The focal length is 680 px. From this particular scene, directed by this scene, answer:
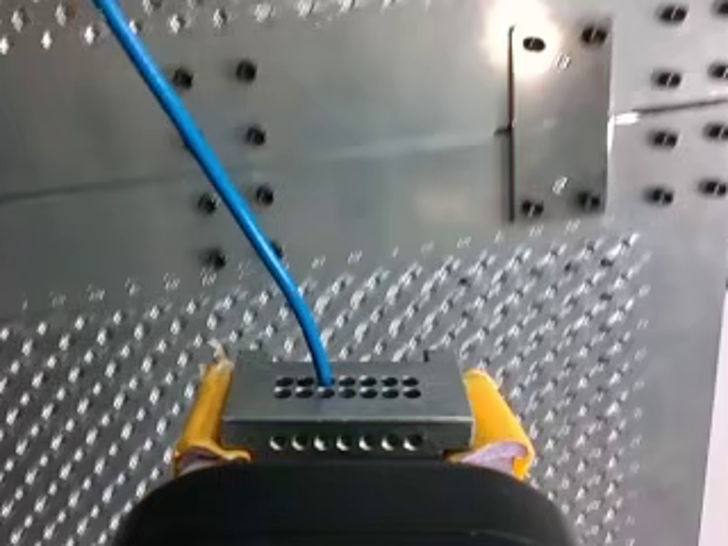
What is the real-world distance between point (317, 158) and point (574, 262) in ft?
0.51

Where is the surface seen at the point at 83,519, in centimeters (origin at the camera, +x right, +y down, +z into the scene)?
(-17.1, 15.0, 40.8)

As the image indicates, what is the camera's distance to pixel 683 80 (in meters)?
0.36

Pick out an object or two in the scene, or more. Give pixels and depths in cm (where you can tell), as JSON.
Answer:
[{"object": "perforated bench", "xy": [23, 376], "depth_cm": 37.1}, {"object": "blue cable", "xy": [228, 194]}, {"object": "connector", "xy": [346, 408]}]

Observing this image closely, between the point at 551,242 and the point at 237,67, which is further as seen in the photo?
the point at 551,242

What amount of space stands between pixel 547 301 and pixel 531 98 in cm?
11.4

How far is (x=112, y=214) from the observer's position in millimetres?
348

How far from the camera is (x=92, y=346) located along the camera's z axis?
37.1 cm

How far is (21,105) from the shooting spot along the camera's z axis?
32.5 centimetres

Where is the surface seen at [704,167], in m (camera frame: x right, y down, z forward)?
(0.182, -0.057, 0.379)

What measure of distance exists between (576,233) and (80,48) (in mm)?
270

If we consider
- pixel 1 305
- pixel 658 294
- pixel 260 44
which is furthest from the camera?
pixel 658 294

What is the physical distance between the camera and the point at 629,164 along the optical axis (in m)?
0.37

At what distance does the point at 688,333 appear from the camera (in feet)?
1.35

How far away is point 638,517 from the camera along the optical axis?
45.5 cm

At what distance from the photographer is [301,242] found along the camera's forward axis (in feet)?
1.20

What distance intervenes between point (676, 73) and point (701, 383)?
0.613ft

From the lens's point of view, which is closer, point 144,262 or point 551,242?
point 144,262
